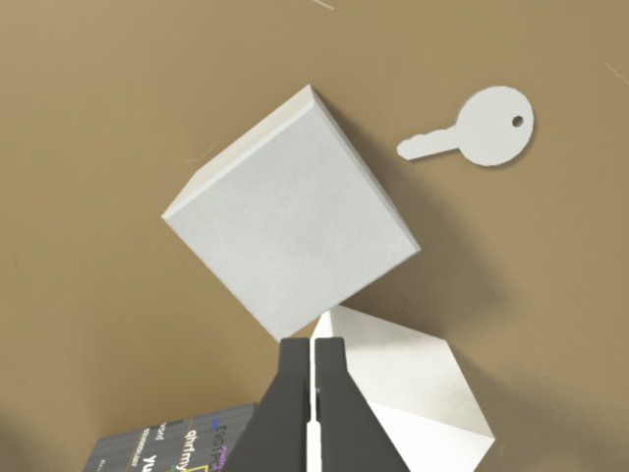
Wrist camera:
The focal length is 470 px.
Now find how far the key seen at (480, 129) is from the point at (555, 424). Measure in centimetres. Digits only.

14.9

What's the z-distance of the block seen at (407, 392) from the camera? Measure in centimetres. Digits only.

15.5

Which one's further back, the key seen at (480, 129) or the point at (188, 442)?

point at (188, 442)

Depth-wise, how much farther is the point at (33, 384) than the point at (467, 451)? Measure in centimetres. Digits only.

5.0

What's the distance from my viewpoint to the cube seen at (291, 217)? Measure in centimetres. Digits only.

12.4

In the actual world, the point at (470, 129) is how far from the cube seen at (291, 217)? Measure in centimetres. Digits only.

8.0

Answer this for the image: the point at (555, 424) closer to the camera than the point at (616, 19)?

no

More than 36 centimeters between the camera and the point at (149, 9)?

no

